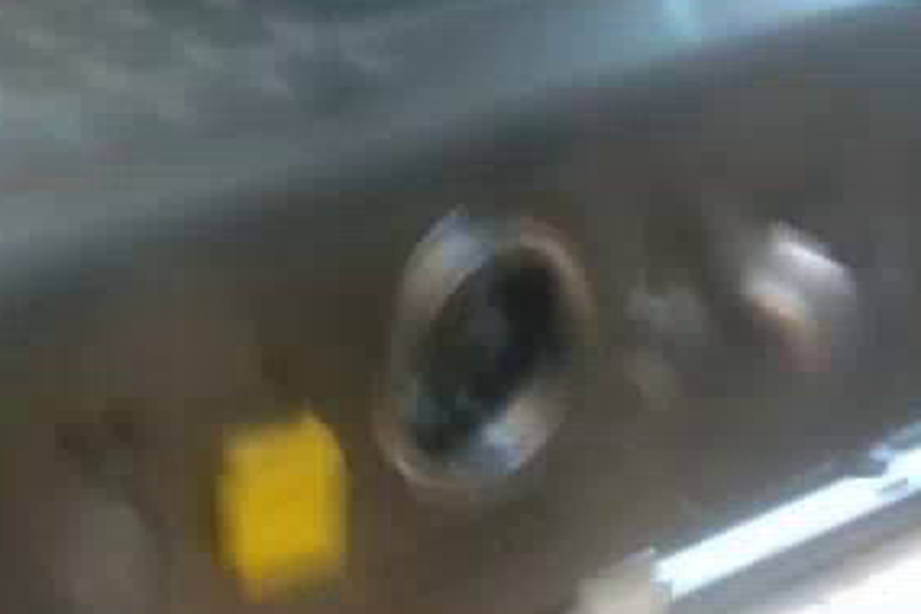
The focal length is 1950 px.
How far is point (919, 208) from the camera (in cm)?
36.1
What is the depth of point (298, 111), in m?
0.28
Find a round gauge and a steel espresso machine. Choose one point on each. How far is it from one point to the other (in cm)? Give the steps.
Round gauge: at (489, 324), depth ≈ 30.1 cm
Steel espresso machine: at (1, 276), depth ≈ 24.1 cm
Gap in the image plane ≈ 6.7 cm
Depth gap = 30.1 - 24.1 = 6.0 cm
Distance = sqrt(gap in the image plane^2 + depth gap^2) = sqrt(6.7^2 + 6.0^2) = 9.0 cm
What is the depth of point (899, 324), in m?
0.37
